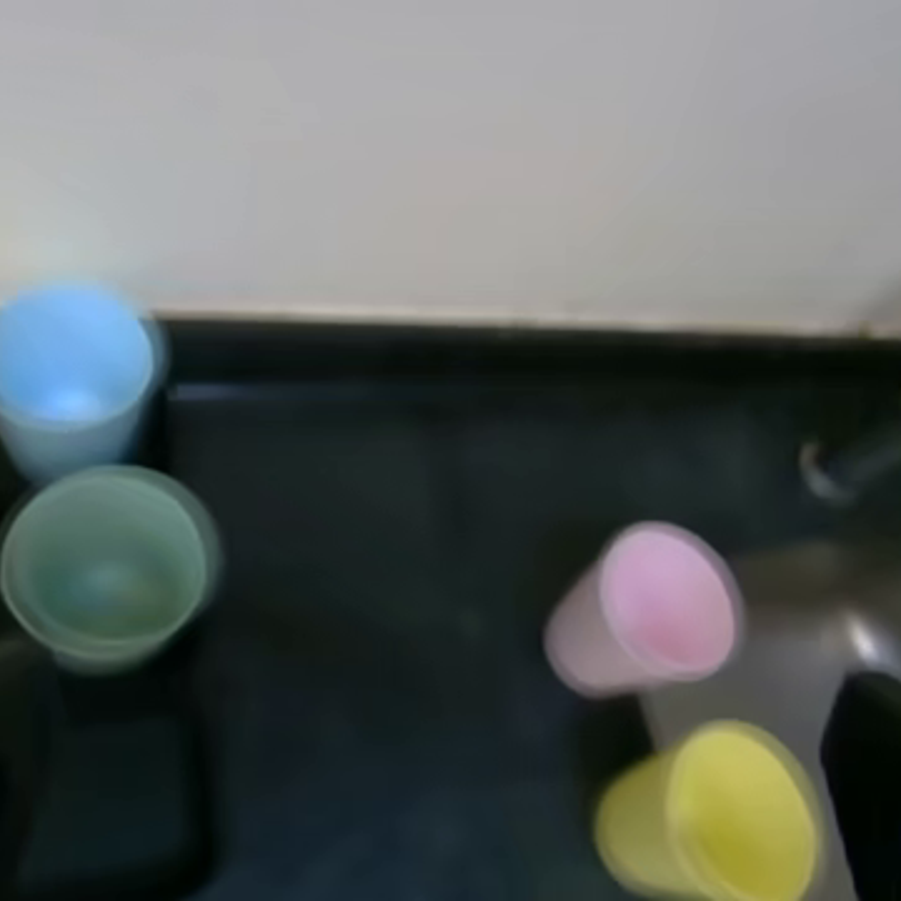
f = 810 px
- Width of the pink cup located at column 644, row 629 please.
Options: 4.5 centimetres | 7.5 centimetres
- 7.5 centimetres
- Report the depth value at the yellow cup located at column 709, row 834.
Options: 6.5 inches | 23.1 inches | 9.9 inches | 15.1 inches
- 15.1 inches
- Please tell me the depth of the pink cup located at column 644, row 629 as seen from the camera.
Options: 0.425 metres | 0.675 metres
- 0.425 metres
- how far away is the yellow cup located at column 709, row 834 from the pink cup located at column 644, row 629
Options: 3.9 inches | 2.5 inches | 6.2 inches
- 3.9 inches
